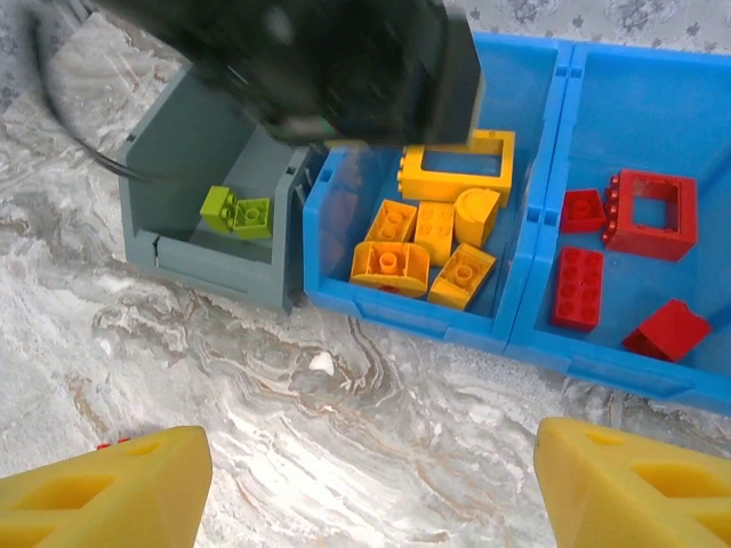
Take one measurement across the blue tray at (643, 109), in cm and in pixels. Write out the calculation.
Real size ≈ 24.6 cm
Opposite edges: (617, 387), (688, 54)
Size in pixels = sqrt((688 - 617)^2 + (387 - 54)^2) = 340 px
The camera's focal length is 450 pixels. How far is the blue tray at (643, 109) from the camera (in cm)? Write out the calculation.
Depth = focal length * real size / size in pixels = 450 * 24.6 / 340 = 32.6 cm
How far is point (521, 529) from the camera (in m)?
0.296
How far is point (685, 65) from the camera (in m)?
0.322
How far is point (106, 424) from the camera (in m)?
0.364
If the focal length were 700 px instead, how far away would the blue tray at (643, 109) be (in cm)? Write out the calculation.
Depth = focal length * real size / size in pixels = 700 * 24.6 / 340 = 50.6 cm
